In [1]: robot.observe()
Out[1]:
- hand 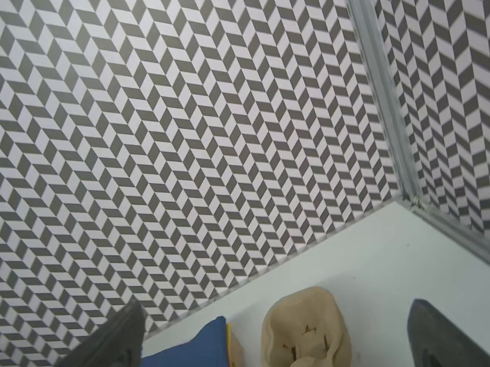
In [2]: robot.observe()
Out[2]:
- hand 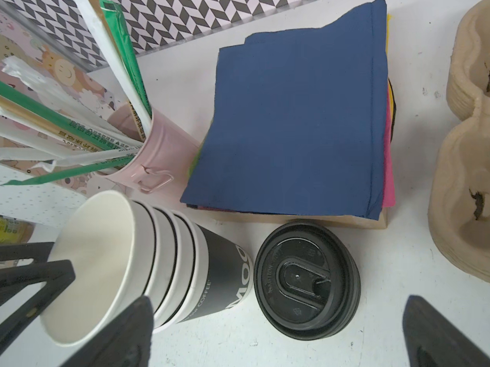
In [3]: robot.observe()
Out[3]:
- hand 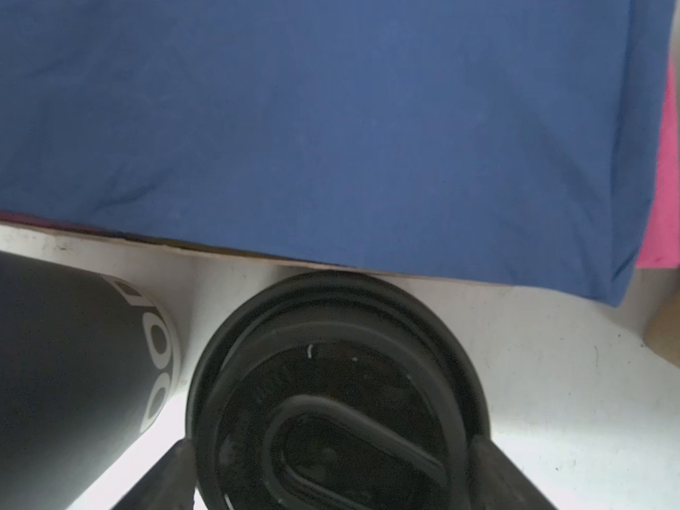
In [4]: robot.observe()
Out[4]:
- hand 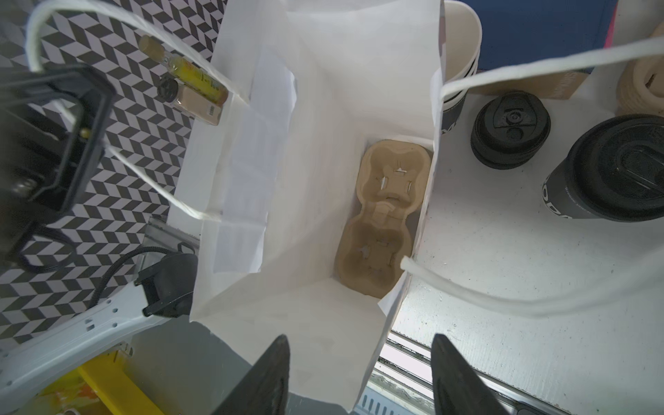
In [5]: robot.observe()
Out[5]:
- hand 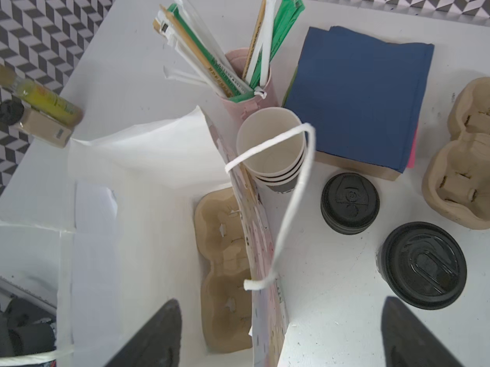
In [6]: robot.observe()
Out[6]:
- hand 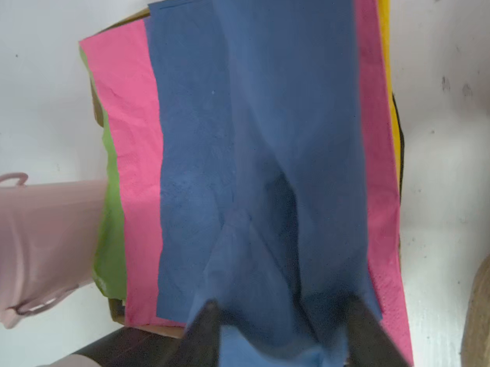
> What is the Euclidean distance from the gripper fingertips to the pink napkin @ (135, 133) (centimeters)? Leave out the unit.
14.9
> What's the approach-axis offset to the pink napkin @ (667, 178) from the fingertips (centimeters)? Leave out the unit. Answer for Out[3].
2.9
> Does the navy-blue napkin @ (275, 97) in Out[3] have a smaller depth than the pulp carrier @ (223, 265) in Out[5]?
Yep
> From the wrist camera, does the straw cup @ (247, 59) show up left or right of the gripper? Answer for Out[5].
left
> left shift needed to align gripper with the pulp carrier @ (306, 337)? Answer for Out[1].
Nope
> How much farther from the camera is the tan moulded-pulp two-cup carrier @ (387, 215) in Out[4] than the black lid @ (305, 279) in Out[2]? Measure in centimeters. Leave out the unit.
12.9
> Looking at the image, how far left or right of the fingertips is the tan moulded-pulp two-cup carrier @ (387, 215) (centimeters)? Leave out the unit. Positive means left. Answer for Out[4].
-6.4
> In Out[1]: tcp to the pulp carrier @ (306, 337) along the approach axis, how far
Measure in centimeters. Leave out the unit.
14.8
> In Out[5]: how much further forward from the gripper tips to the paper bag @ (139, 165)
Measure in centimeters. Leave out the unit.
17.9
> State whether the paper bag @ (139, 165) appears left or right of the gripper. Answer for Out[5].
left
